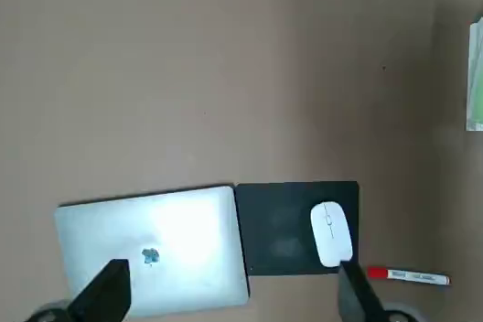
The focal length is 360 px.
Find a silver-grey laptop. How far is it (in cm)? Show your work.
Location: (177, 239)
Opposite edges: (65, 266), (240, 244)
Apparent size = sqrt((240 - 65)^2 + (266 - 244)^2) = 176 px
Actual size ≈ 30.2 cm
Depth = focal length * actual size / apparent size = 360 * 30.2 / 176 = 61.8 cm
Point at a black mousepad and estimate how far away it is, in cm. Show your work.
Location: (273, 209)
Opposite edges: (297, 183), (299, 274)
Apparent size = sqrt((299 - 297)^2 + (274 - 183)^2) = 91 px
Actual size ≈ 15.9 cm
Depth = focal length * actual size / apparent size = 360 * 15.9 / 91 = 62.9 cm
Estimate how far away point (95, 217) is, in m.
0.592
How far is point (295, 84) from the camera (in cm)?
57.9
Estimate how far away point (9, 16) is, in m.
0.564
